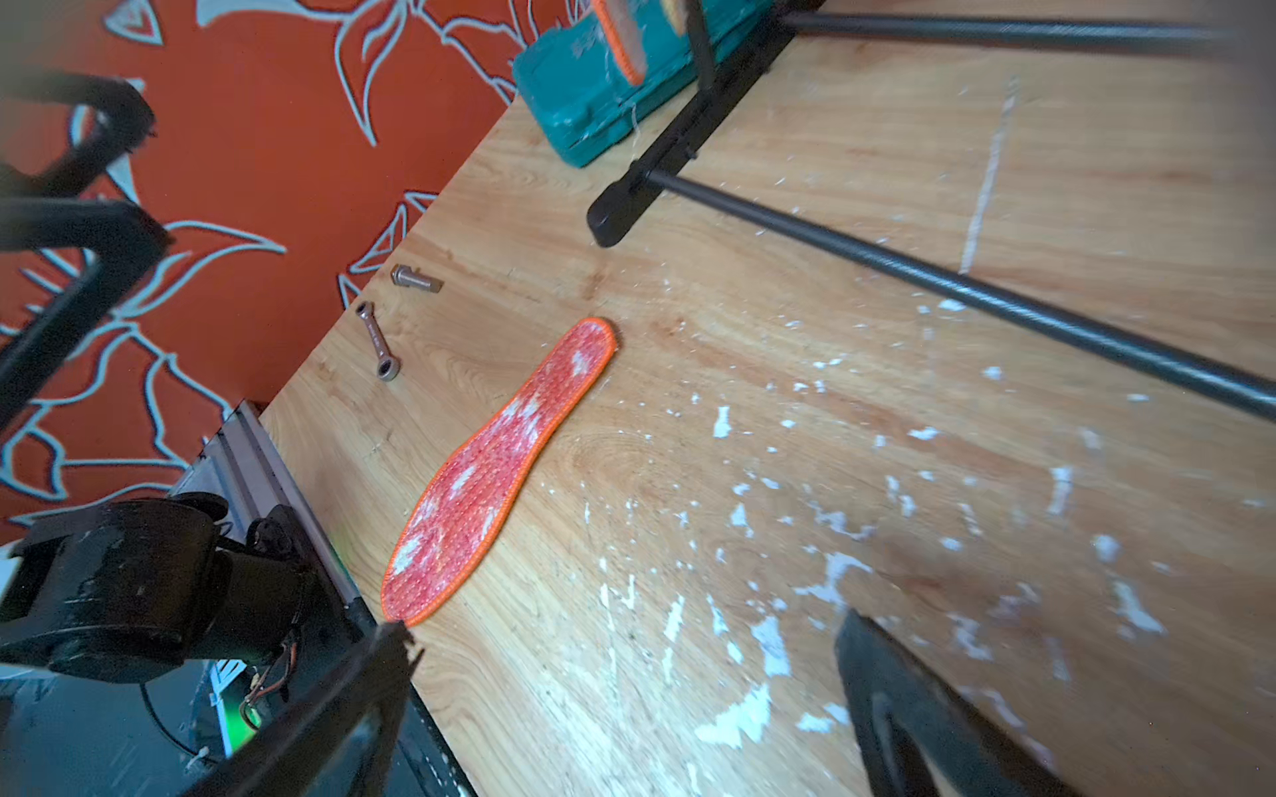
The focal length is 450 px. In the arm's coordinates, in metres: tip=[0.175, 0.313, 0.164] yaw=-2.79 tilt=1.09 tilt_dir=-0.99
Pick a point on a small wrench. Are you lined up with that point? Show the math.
Small wrench: at (387, 363)
Going straight down, the gripper lands at: (752, 675)
Offset right in the image ≈ -0.314 m
Offset up in the image ≈ 0.246 m
Image right, in the arm's axes = (cos(yaw), sin(yaw)) = (cos(-2.79), sin(-2.79)) = (-0.939, -0.344)
Image up, in the arm's axes = (-sin(yaw), cos(yaw)) = (0.344, -0.939)
Move = offset right · image right + offset up · image up = -0.314 · (-0.939, -0.344) + 0.246 · (0.344, -0.939) = (0.379, -0.123) m
Target = tip + move = (0.175, 0.313) + (0.379, -0.123) = (0.554, 0.190) m
Distance to move = √(0.379² + (-0.123)²) = 0.398 m
Lined up (within 0.02 m)? 0.398 ≥ 0.02, so no
